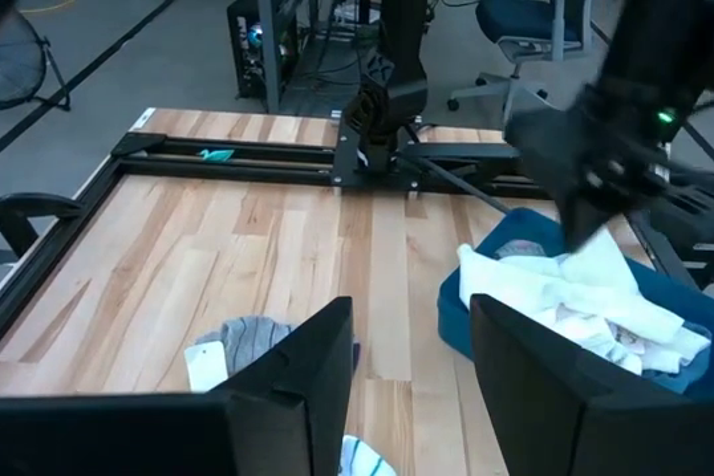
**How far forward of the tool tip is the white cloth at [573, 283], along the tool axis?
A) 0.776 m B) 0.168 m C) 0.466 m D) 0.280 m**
D

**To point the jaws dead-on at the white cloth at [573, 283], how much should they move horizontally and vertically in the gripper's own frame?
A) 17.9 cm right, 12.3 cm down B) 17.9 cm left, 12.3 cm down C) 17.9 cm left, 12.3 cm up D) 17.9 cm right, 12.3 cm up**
A

